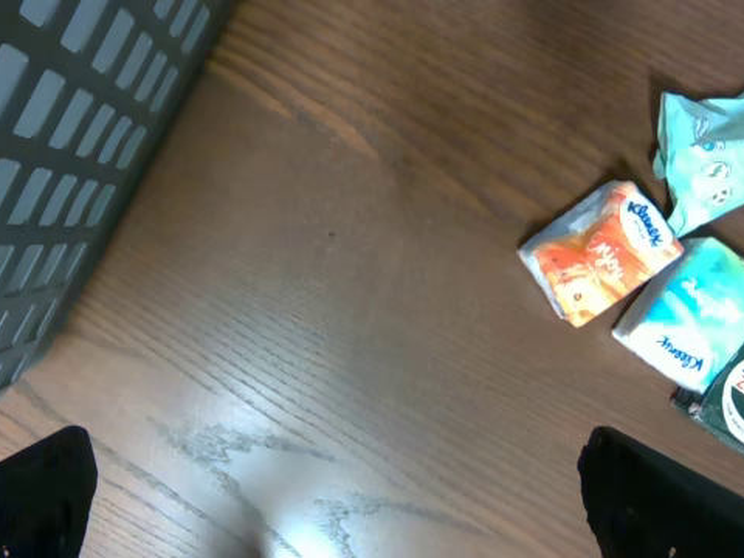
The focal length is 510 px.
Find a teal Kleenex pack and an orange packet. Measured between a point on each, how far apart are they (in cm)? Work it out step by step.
Teal Kleenex pack: pixel (698, 310), depth ~ 27.3 cm
Orange packet: pixel (609, 245), depth ~ 27.2 cm
Offset across the image ~ 6.1 cm
Depth offset = 27.3 - 27.2 = 0.1 cm
Straight-line distance = sqrt(offset across the image**2 + depth offset**2) = sqrt(6.1**2 + 0.1**2) = 6.1 cm
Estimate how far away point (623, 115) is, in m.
0.30
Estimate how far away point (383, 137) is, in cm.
31.2
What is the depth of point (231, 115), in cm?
31.7
